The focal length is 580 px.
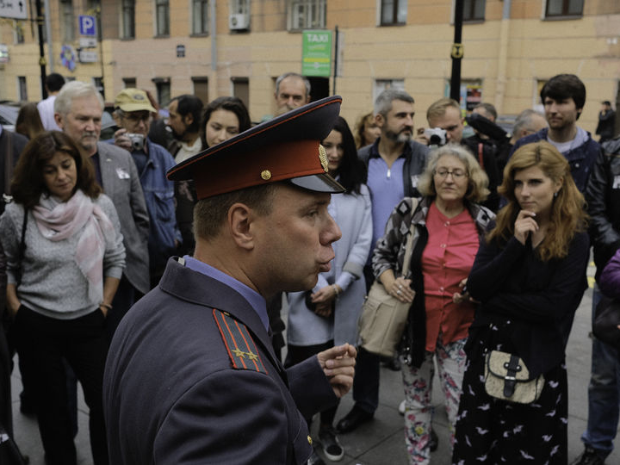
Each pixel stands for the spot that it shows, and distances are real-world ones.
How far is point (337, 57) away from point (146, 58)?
1738 cm

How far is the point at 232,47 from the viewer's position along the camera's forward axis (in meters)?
22.5

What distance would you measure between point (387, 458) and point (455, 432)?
0.69 metres

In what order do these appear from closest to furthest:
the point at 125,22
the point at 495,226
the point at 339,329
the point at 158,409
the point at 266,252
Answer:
the point at 158,409
the point at 266,252
the point at 495,226
the point at 339,329
the point at 125,22

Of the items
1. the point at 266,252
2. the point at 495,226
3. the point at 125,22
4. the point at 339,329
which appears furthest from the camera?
the point at 125,22

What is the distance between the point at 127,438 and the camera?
47.0 inches

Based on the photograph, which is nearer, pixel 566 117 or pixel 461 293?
pixel 461 293

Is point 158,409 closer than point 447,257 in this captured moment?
Yes

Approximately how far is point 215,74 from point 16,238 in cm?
2116

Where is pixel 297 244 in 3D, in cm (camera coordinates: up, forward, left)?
(-3, 129, 3)

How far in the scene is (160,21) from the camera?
80.1 ft

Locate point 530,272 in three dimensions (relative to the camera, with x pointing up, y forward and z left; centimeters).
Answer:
(-20, 281, -108)

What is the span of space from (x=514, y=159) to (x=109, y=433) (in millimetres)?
2408

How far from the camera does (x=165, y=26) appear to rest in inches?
958

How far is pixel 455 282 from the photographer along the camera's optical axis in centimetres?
325

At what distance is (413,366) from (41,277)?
6.81 ft

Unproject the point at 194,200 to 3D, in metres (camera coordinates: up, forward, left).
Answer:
(0.22, 3.93, 0.78)

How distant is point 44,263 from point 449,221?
7.31ft

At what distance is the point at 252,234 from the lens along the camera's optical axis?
4.20 ft

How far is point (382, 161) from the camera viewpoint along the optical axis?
4147mm

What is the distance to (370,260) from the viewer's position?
3.92 meters

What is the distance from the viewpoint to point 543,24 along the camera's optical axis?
52.2ft

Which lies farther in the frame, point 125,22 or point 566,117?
point 125,22
